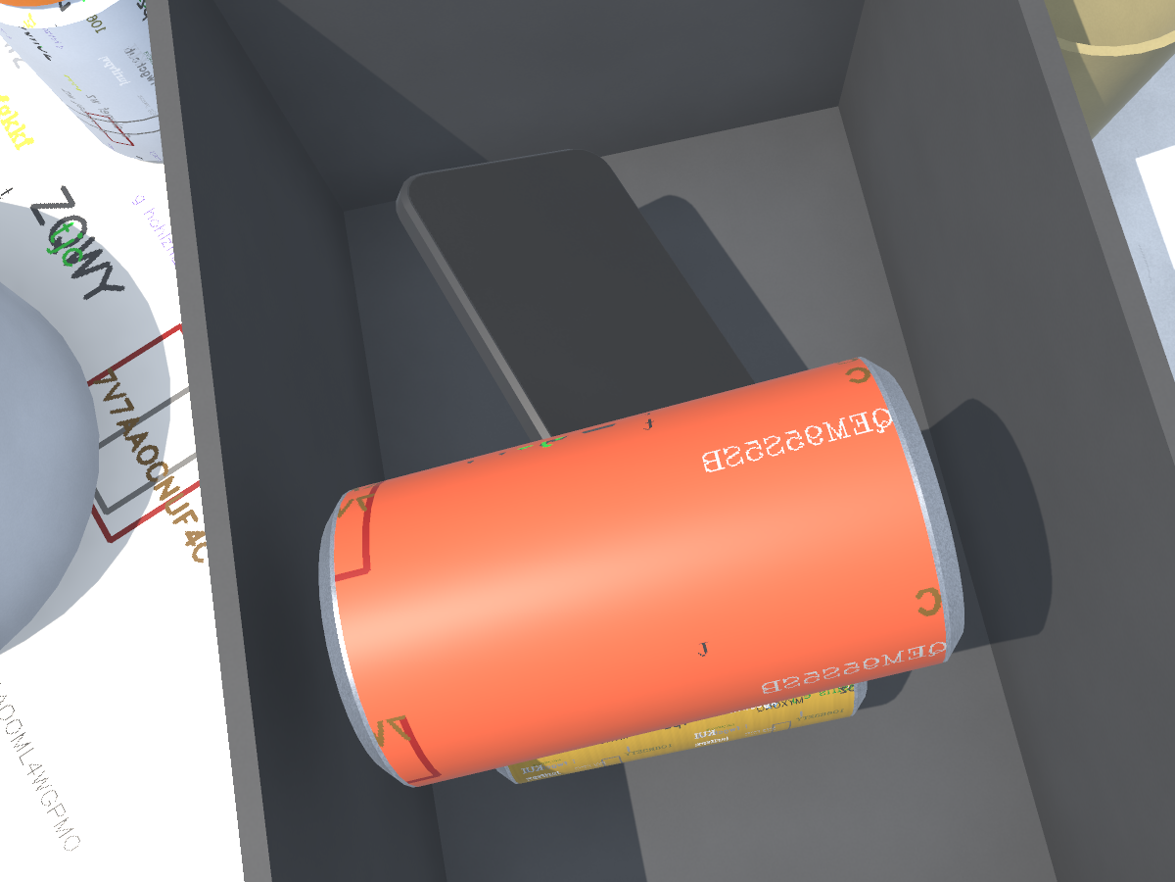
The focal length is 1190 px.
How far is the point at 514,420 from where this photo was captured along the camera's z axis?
0.423 meters

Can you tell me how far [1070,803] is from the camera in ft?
1.128

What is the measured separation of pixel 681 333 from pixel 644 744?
11.8 centimetres

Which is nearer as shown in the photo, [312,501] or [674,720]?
[674,720]

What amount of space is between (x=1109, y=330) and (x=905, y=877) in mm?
203

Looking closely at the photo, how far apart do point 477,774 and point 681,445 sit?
201 millimetres

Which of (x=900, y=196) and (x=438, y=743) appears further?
(x=900, y=196)

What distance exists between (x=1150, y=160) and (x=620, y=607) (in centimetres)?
31.9

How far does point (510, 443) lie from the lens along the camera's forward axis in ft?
1.382

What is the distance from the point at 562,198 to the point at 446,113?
73 millimetres

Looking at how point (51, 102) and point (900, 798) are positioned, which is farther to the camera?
point (51, 102)

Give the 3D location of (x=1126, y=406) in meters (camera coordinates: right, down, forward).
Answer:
(0.114, -0.007, 0.253)

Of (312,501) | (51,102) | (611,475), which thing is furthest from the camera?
(51,102)

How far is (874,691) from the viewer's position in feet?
1.283

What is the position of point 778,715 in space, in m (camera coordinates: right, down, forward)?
(0.054, 0.078, 0.339)

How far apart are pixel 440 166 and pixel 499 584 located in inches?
9.50

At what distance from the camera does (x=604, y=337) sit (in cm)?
32.7

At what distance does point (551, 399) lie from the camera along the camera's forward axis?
1.013ft

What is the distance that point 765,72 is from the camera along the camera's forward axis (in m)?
0.412

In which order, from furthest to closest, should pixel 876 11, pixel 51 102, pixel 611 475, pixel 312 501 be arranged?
pixel 51 102, pixel 876 11, pixel 312 501, pixel 611 475

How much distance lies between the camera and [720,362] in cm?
34.0

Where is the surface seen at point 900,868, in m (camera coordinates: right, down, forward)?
(0.099, 0.135, 0.377)

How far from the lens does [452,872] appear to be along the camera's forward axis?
15.21 inches
